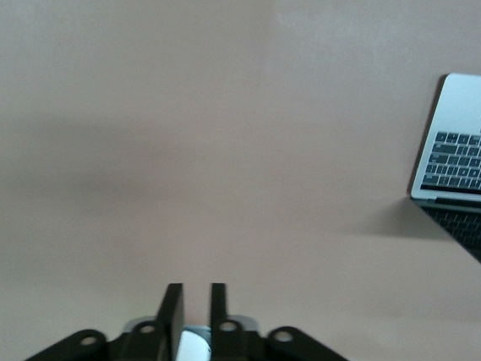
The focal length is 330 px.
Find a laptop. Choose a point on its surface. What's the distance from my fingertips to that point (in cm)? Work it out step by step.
Where the fingertips would meet: pixel (197, 302), depth ≈ 16.4 cm
Laptop: pixel (449, 183), depth ≈ 56.7 cm
Forward = object depth − fingertip depth = 56.7 − 16.4 = 40.3 cm
Right of the fingertips ≈ 41.4 cm
Down from the fingertips ≈ -5.4 cm
Total distance = √(forward² + right² + down²) = √(40.3² + 41.4² + (-5.4)²) = 58.0 cm
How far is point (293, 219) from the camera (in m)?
0.60
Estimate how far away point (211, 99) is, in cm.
53.2
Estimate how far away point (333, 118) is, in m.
0.54
